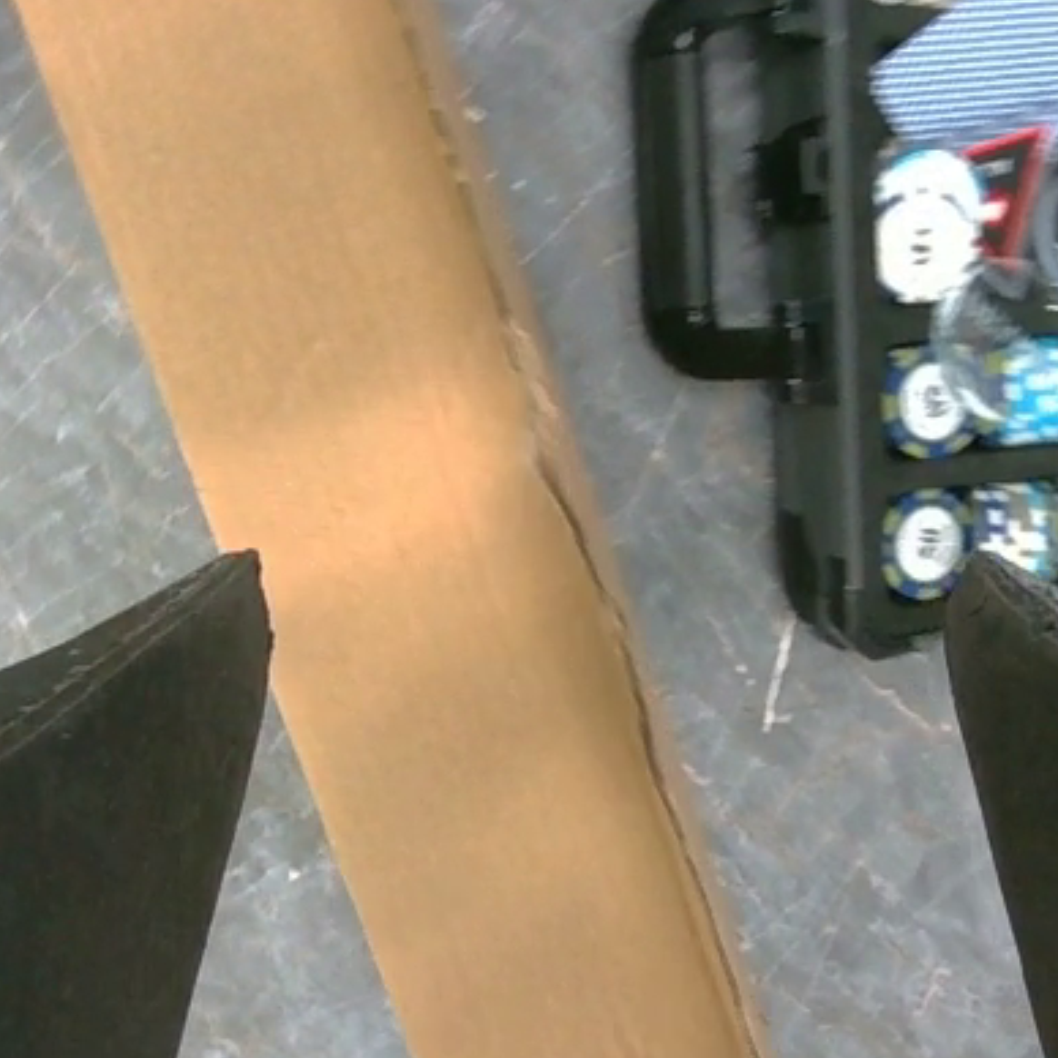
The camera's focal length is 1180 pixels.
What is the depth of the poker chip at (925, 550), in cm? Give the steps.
True size ≈ 3.8 cm
Edge pixels: (925, 492), (925, 598)
Size in pixels = 598 - 492 = 106 px
Depth = focal length · true size / size in pixels = 1180 · 3.8 / 106 = 42.3 cm
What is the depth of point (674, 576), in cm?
43.5
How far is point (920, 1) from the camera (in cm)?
41.3
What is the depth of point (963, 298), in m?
0.408
